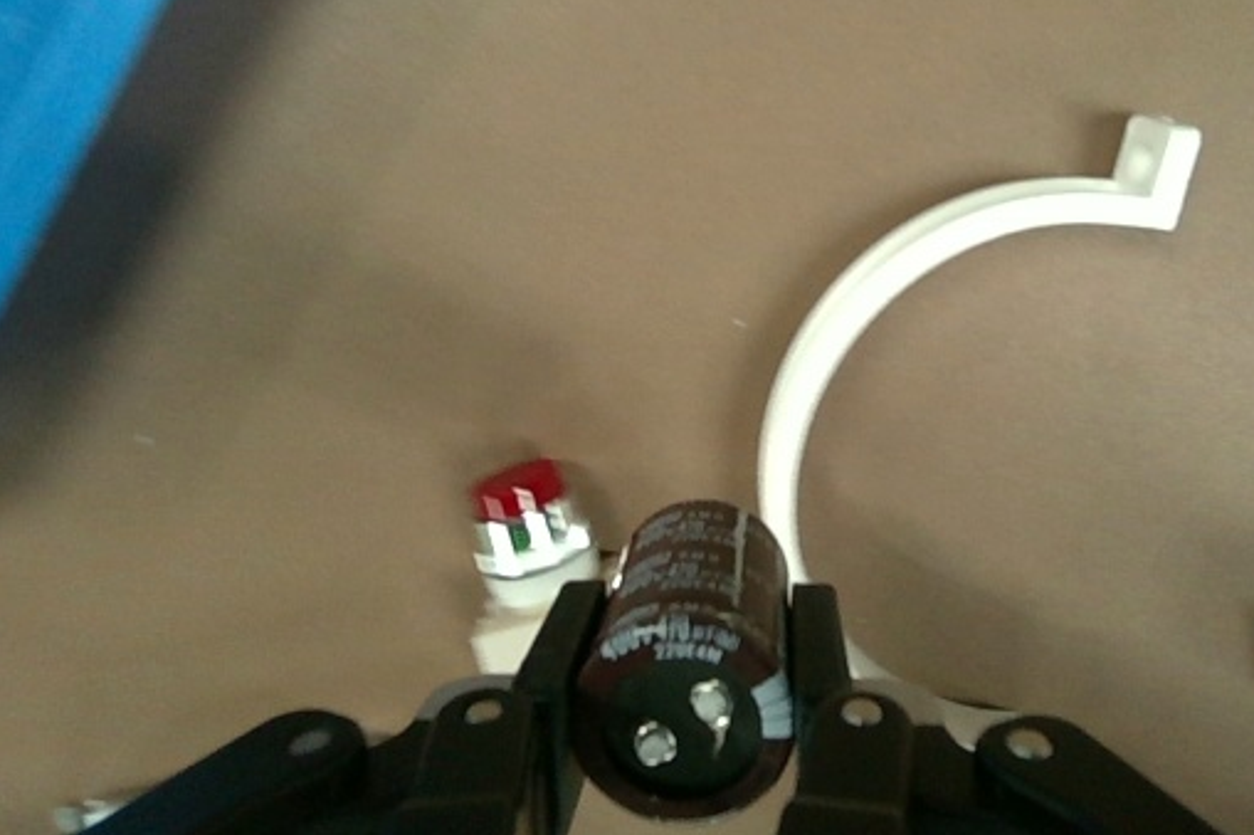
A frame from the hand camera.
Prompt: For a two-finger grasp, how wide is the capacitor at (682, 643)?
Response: Around 2.7 cm

